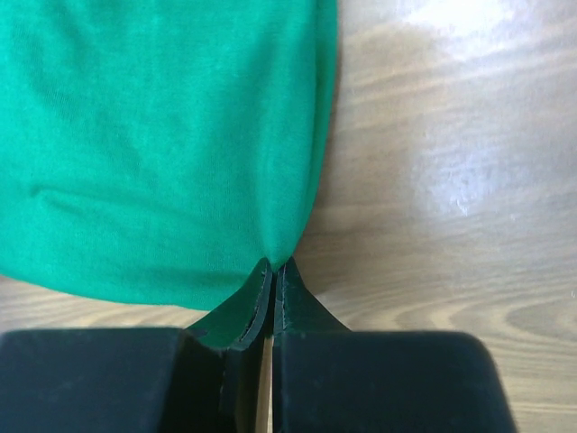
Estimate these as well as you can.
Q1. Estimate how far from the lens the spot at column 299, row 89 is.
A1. Looks like 122 mm.

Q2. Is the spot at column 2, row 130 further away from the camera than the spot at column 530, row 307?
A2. yes

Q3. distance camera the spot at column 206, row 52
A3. Looks like 125 mm.

